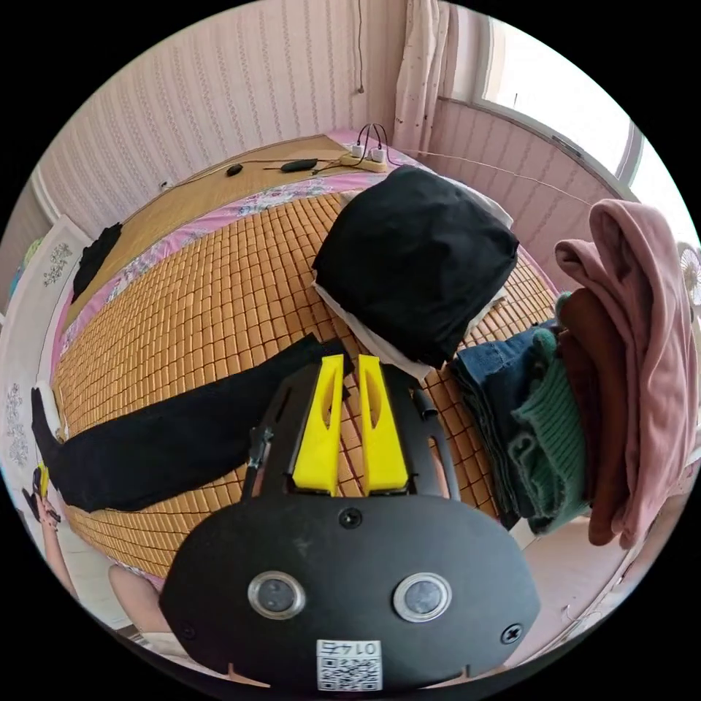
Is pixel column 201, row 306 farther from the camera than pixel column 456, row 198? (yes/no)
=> Yes
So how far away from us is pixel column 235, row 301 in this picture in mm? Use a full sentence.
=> Pixel column 235, row 301 sits 380mm from the camera.
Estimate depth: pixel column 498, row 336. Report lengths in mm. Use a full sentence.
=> The distance from the camera to pixel column 498, row 336 is 343mm.
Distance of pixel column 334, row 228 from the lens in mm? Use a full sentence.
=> Seen from the camera, pixel column 334, row 228 lies at a depth of 281mm.
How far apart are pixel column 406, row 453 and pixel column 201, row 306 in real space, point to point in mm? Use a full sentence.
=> Measured in 3D, the distance from pixel column 406, row 453 to pixel column 201, row 306 is 502mm.
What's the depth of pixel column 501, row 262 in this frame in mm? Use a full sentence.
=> Seen from the camera, pixel column 501, row 262 lies at a depth of 236mm.
